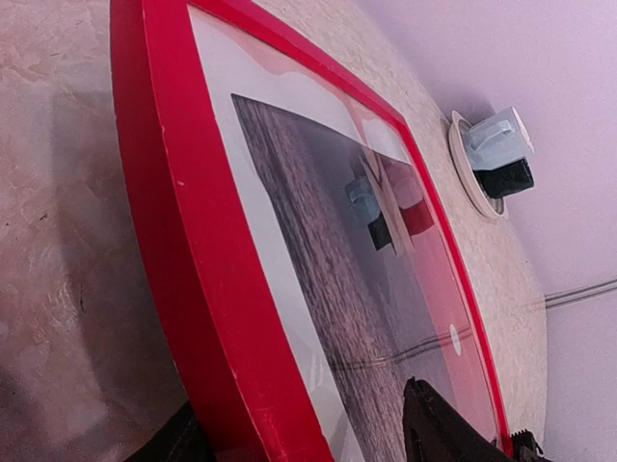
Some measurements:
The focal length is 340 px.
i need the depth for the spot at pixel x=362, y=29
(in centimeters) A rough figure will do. 43 cm
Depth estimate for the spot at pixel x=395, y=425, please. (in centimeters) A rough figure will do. 13 cm
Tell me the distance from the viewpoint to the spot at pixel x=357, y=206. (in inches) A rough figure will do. 7 in
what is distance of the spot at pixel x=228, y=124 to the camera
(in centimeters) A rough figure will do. 11 cm
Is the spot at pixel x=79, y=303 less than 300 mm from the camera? Yes
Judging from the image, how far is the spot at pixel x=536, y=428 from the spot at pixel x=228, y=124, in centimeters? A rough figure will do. 77 cm
